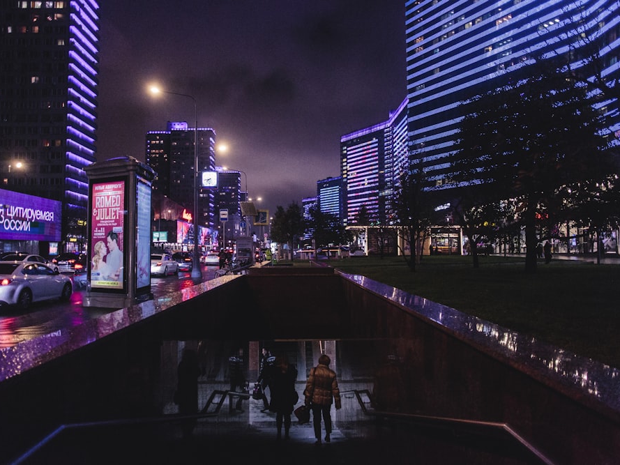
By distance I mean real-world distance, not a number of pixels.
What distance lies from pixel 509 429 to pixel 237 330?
1027 cm

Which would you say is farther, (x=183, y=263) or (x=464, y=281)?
(x=183, y=263)

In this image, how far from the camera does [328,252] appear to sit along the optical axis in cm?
6296

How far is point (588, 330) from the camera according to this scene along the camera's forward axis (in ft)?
21.0

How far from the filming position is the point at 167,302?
6.38 metres

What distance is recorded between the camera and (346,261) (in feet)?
147

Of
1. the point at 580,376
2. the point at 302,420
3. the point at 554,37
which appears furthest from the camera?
the point at 554,37

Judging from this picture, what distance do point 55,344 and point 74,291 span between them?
1824 centimetres

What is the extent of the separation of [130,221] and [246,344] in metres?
5.59

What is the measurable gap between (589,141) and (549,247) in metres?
27.7

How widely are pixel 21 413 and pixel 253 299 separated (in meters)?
12.0

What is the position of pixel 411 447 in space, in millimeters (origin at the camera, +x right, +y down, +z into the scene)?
(1320, 2810, 5310)

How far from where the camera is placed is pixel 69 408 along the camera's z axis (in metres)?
2.99

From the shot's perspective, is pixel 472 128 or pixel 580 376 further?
pixel 472 128

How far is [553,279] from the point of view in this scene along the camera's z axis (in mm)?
14815

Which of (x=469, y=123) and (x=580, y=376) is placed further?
(x=469, y=123)

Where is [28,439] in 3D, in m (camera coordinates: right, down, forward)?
(-1.77, 1.30, 2.50)

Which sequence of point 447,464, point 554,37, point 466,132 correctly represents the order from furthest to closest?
1. point 466,132
2. point 554,37
3. point 447,464

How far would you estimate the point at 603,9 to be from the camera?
27.6 feet

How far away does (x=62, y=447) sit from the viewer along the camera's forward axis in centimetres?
278

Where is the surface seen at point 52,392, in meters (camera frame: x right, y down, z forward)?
(-1.81, 1.13, 2.80)

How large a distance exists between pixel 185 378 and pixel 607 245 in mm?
68921

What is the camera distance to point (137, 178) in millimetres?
11665
